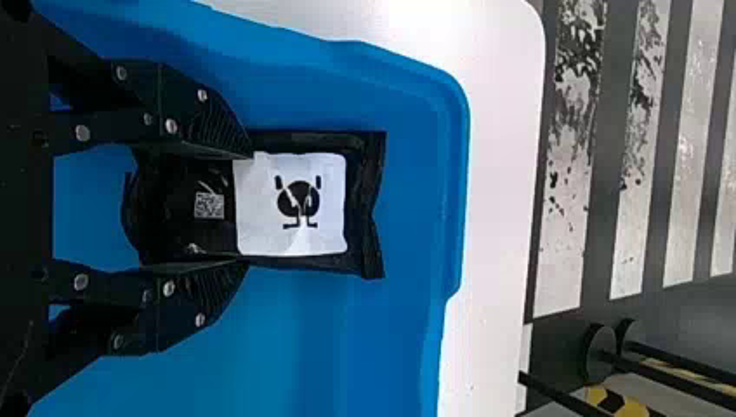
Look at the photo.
<question>Let me know the depth of the white label located at x=330, y=164. Answer in m. Leave out the unit.</question>
<answer>0.21</answer>
<question>Let me know the depth of the spot at pixel x=637, y=353. Answer in m. Leave out the unit.</question>
<answer>2.13</answer>
<question>Let me know the depth of the spot at pixel x=363, y=58. Answer in m. Leave out the unit.</question>
<answer>0.17</answer>
<question>Let me know the depth of the spot at pixel x=552, y=301. Answer in m. Leave out the unit.</question>
<answer>1.78</answer>
<question>Let me know the depth of the spot at pixel x=523, y=388. Answer in m. Leave out the unit.</question>
<answer>1.70</answer>
